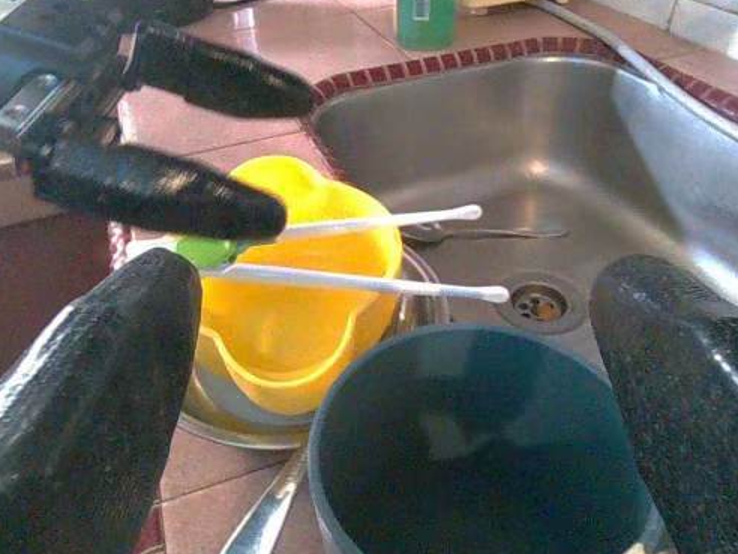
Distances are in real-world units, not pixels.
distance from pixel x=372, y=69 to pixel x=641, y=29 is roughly twenty-nine centimetres
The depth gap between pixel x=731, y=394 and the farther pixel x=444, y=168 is fifty-nine centimetres.
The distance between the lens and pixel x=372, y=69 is fifty-eight centimetres.
